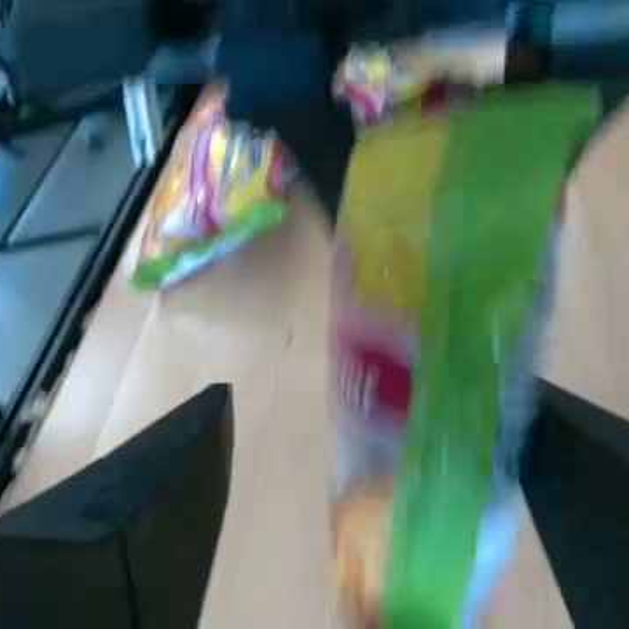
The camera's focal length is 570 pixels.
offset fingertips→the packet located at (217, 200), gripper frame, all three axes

Left 0.059m, up 0.006m, forward 0.207m

